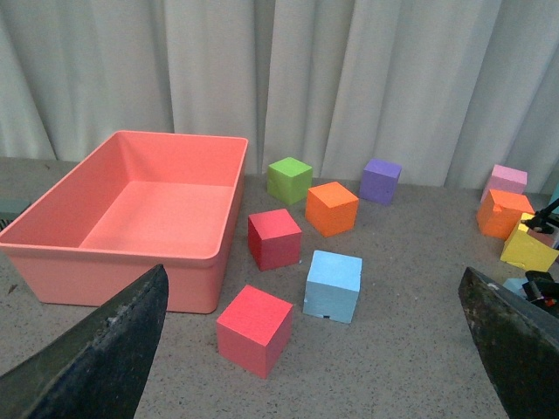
Distance between the spot at pixel x=224, y=351 and the spot at pixel x=517, y=330 please
(A) 340 millimetres
(B) 106 millimetres
(C) 190 millimetres
(D) 60 millimetres
(A)
Is the spot at pixel x=224, y=351 at less than 200 millimetres from the camera?
(A) No
(B) Yes
(A)
In this picture, how far from the camera is the spot at pixel x=145, y=332?
(A) 327 millimetres
(B) 643 millimetres
(C) 85 millimetres
(D) 166 millimetres
(C)
The spot at pixel x=517, y=330 further away than the spot at pixel x=198, y=61?
(A) Yes
(B) No
(B)
Judging from the image, how far is the spot at pixel x=36, y=113 from the spot at pixel x=316, y=106?
(A) 579 millimetres
(B) 310 millimetres
(A)
depth from camera for the spot at pixel x=316, y=106
(A) 322 millimetres
(B) 151 millimetres
(C) 690 millimetres
(D) 70 millimetres
(C)
Find out if the spot at pixel x=36, y=113 is farther than 1600 millimetres from the camera
(A) No
(B) Yes
(A)
